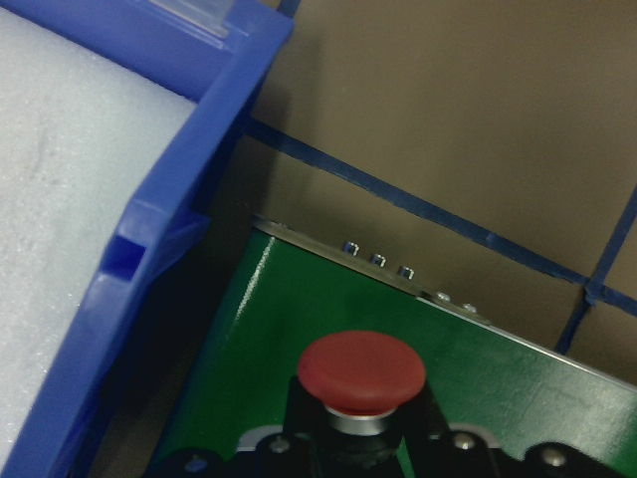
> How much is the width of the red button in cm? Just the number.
4.0
